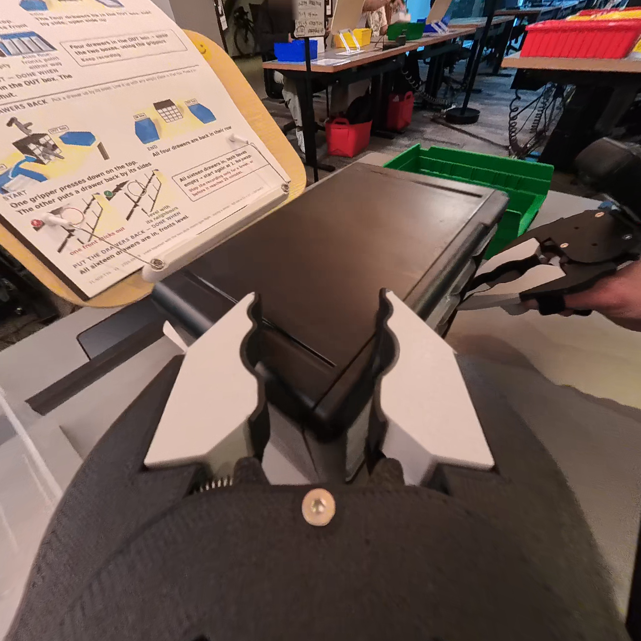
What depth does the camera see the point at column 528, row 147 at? Around 97.2 in
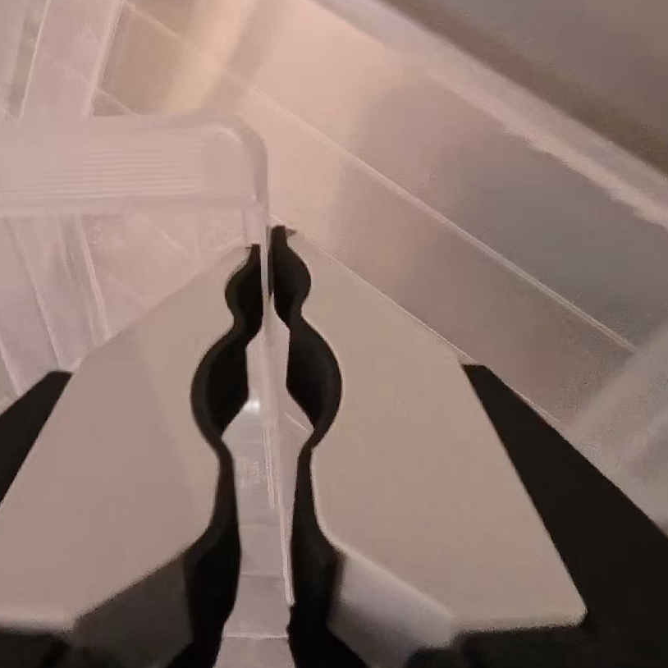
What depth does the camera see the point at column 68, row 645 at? Around 2.4 in
